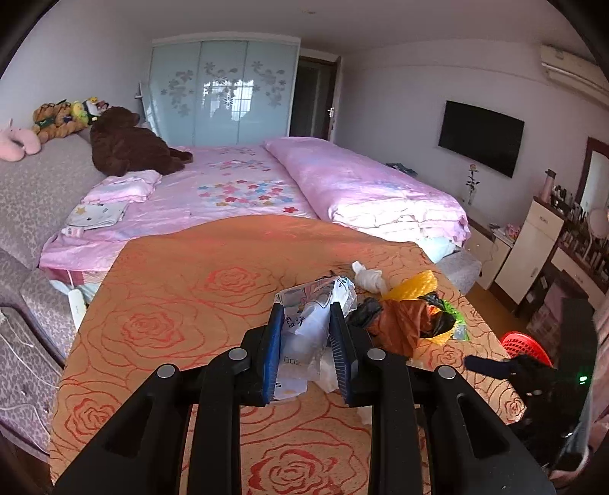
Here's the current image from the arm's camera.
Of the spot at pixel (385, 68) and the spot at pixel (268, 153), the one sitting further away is the spot at pixel (385, 68).
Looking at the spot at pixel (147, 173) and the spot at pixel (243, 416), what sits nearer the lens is the spot at pixel (243, 416).
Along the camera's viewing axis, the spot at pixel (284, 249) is 0.4 metres out.
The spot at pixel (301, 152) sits 1.3 metres from the camera.
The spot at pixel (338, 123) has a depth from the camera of 3.9 metres.
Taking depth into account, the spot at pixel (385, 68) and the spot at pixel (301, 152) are 2.6 metres apart.
